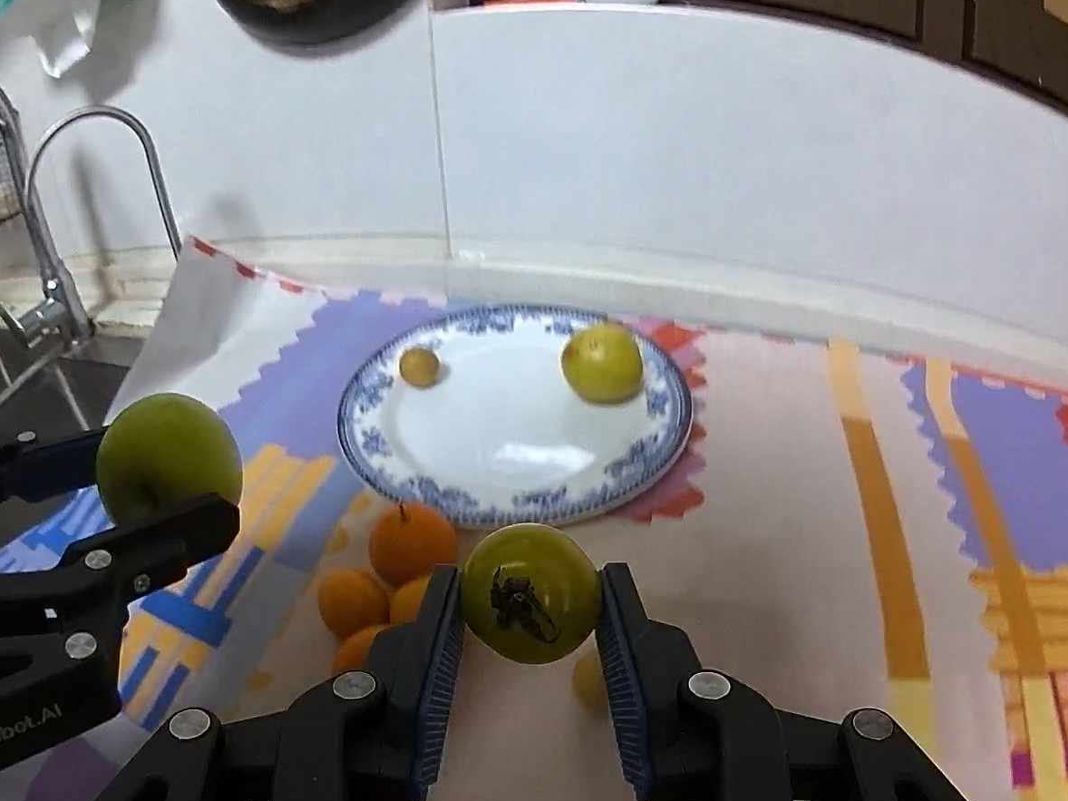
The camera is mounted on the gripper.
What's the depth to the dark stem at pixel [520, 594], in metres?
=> 0.102 m
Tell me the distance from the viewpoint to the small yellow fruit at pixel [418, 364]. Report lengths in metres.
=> 0.361 m
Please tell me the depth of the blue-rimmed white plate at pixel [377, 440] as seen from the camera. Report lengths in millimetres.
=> 320 mm
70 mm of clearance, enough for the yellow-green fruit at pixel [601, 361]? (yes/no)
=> yes
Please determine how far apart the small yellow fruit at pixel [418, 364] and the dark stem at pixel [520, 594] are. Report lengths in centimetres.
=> 27.9 cm
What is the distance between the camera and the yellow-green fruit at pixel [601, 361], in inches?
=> 12.8 in
